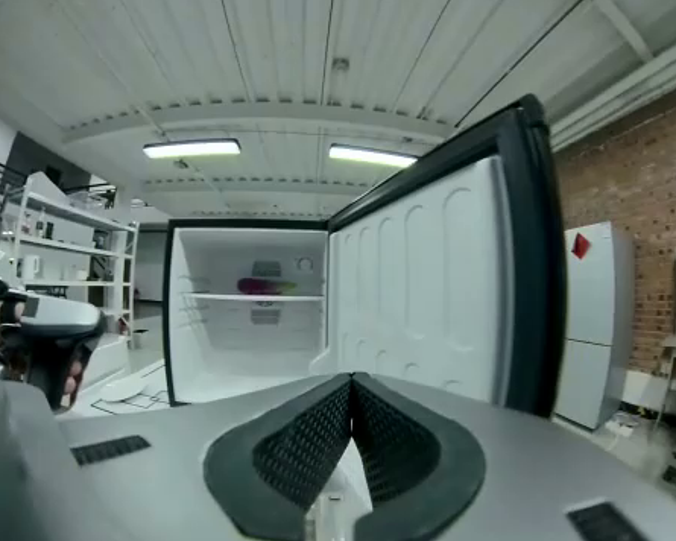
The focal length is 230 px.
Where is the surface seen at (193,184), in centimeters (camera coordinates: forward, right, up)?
(386.4, -274.2, 159.3)

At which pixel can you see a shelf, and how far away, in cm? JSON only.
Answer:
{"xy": [222, 297], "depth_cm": 54.8}

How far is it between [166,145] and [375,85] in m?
2.33

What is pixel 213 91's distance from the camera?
181.7 cm

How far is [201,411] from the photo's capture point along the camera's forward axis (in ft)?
0.23

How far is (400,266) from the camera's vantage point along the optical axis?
0.28m

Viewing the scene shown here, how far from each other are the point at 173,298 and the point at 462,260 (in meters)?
0.59

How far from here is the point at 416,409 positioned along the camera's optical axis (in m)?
0.07

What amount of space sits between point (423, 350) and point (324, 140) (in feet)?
9.99

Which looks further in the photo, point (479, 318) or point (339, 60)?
point (339, 60)

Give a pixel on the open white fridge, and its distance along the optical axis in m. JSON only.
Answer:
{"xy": [201, 341], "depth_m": 0.605}

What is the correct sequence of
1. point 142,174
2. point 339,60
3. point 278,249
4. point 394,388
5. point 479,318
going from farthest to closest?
point 142,174
point 339,60
point 278,249
point 479,318
point 394,388

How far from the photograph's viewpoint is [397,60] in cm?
147.5

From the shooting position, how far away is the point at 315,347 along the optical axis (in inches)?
27.99

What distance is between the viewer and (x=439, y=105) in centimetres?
196.0

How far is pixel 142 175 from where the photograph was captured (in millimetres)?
3267

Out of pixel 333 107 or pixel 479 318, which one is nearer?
pixel 479 318

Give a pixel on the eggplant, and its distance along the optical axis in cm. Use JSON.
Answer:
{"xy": [263, 281], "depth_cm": 67.4}

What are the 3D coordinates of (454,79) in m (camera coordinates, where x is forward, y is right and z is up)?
(1.579, 1.042, 1.731)

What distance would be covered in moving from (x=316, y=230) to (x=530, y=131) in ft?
1.49
